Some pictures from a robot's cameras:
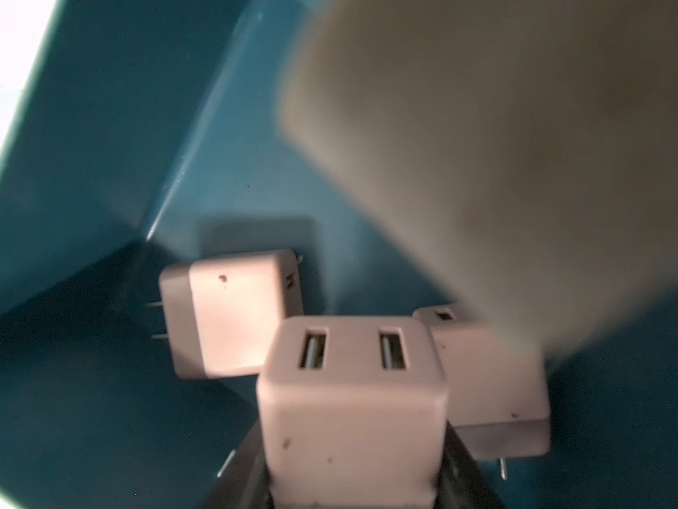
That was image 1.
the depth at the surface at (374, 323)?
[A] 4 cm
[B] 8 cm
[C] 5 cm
B
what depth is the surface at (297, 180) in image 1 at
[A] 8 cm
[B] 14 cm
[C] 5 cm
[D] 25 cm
B
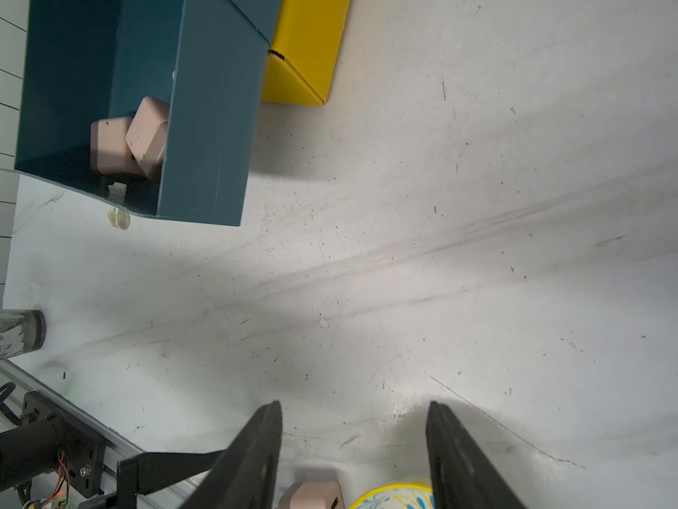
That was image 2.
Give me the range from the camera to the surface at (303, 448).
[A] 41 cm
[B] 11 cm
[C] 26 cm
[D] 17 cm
C
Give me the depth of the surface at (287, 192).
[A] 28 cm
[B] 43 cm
A
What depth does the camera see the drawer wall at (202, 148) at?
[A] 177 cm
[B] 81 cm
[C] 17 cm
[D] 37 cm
C
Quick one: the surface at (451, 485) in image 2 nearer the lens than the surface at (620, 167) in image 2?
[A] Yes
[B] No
A
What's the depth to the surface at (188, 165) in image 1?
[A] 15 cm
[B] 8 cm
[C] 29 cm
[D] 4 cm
A
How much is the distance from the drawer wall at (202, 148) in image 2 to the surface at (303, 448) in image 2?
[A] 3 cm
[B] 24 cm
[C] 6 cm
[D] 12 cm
B
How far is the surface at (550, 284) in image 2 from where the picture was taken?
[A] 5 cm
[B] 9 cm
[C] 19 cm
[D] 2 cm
C
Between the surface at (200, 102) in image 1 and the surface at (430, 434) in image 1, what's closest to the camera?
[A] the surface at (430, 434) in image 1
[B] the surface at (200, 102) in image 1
A
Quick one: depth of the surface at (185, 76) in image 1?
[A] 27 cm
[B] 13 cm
B
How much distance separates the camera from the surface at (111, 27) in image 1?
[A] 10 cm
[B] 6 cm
A
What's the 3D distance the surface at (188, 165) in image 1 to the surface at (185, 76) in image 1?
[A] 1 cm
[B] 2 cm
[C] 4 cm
C
